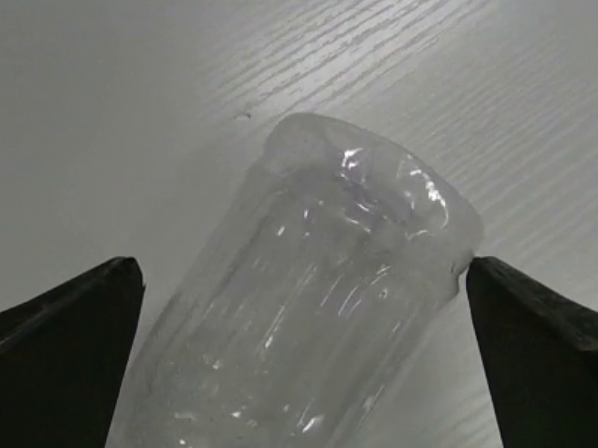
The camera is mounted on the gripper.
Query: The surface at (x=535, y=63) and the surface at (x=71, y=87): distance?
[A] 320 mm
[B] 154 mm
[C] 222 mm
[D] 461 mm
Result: [B] 154 mm
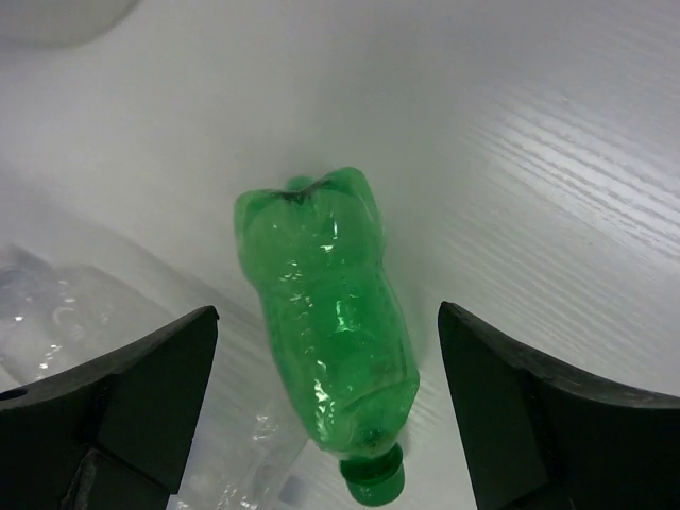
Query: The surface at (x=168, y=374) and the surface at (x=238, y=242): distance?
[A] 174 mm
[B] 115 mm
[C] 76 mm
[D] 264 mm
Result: [C] 76 mm
